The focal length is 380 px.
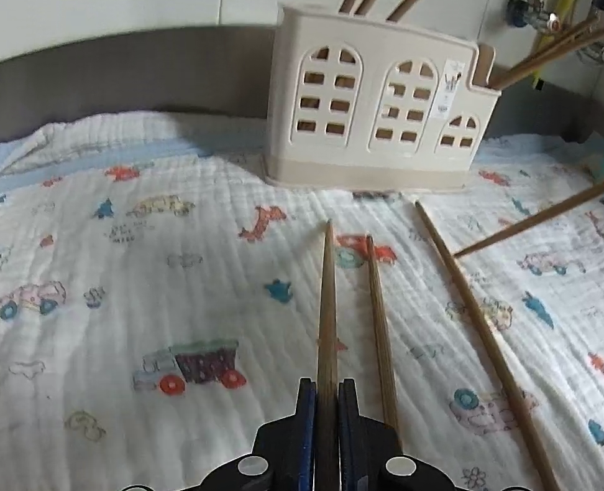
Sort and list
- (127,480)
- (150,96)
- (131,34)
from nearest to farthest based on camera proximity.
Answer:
1. (127,480)
2. (131,34)
3. (150,96)

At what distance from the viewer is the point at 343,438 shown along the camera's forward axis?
0.087m

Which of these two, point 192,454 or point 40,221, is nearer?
point 192,454

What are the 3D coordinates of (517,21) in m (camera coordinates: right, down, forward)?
(0.288, -0.326, 0.408)

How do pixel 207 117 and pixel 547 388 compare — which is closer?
pixel 547 388

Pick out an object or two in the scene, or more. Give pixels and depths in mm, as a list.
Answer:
- wooden chopstick [326, 315]: 157 mm
- printed cloth [76, 277]: 207 mm

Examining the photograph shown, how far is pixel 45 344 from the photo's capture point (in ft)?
0.547

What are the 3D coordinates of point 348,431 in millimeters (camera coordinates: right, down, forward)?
(12, 47, 89)

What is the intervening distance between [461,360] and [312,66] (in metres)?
0.214

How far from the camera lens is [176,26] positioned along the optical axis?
333 mm

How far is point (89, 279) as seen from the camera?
0.679 feet

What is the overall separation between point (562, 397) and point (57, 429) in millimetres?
268

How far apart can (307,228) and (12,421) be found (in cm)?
21.9

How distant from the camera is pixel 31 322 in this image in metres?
0.176

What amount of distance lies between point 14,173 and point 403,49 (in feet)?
1.193

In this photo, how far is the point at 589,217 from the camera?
36.2 centimetres

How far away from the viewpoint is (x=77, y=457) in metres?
0.126

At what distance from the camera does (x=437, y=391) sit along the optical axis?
0.573 feet
